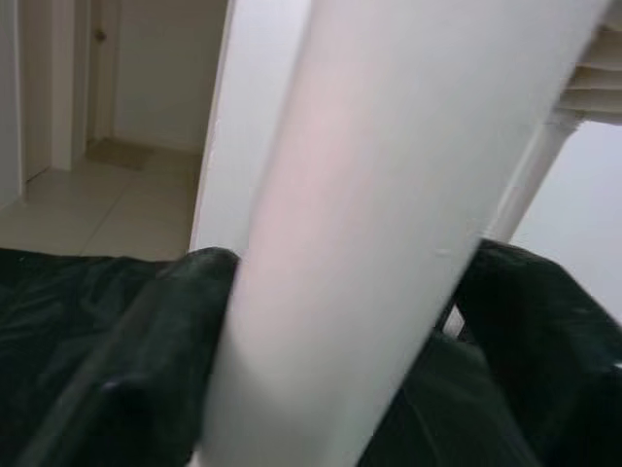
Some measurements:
Question: For this image, determine the depth of the spot at x=166, y=274. [millimeters] A rough figure will do. Just the number.
Answer: 76

Question: Depth reading at the spot at x=296, y=392, in millimeters? A rough figure will do. Just the number.
Answer: 67

Question: Depth reading at the spot at x=363, y=332, in millimeters? A rough figure will do. Just the number.
Answer: 65

